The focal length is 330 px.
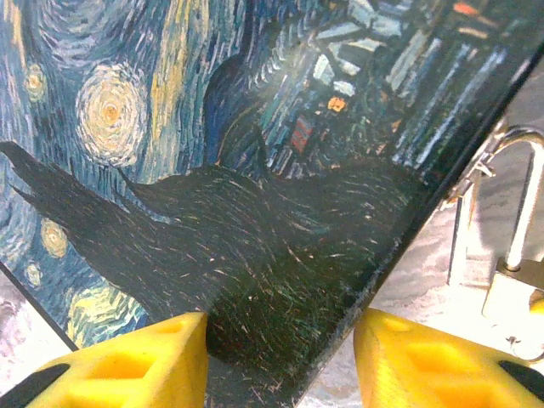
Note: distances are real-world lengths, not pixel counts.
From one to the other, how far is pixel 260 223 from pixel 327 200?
0.058 feet

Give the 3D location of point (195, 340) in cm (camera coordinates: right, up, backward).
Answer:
(-1.9, -3.2, -7.7)

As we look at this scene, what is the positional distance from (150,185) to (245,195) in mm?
31

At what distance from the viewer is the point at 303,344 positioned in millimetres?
81

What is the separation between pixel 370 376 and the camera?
7.7 cm

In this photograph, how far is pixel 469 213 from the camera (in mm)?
136

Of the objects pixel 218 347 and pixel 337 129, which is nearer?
pixel 337 129

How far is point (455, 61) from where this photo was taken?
5.8 centimetres

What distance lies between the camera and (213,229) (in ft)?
0.285

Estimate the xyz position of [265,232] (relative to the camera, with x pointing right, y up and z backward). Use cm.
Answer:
(-0.3, -0.7, -8.0)

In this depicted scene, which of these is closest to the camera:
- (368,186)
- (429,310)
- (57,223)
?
(368,186)

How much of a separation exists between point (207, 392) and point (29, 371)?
11.99 inches

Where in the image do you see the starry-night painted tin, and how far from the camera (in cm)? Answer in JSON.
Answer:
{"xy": [212, 170], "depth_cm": 8.4}

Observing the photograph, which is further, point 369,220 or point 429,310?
point 429,310

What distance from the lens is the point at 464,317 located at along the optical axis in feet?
0.462

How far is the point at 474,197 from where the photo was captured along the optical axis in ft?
0.441

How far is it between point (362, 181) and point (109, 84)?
77 mm

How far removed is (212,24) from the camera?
77 millimetres
